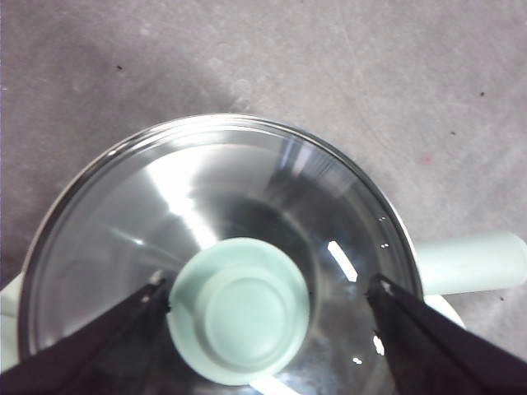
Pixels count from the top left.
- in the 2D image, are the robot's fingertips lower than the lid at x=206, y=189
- Yes.
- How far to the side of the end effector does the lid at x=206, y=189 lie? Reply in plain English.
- With respect to the gripper tips, the lateral displacement of the lid at x=206, y=189 is 27 millimeters left.
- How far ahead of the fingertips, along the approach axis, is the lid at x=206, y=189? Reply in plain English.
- The fingertips would draw even with the lid at x=206, y=189 after a forward move of 42 millimeters.
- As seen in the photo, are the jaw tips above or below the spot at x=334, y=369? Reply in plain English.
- The jaw tips appear above the spot at x=334, y=369 in the photo.
